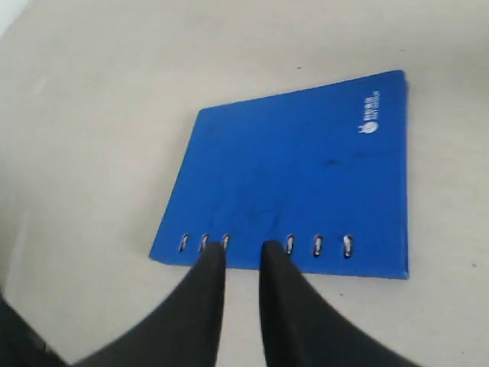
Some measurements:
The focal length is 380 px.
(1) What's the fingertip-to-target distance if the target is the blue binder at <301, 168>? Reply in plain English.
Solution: 0.162 meters from the fingertips.
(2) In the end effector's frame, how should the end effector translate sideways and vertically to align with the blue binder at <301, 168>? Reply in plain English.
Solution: Shift 0.045 meters to the right and 0.024 meters down.
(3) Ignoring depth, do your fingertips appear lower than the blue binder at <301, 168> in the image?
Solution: Yes.
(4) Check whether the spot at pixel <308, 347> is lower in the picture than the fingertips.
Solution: Yes.
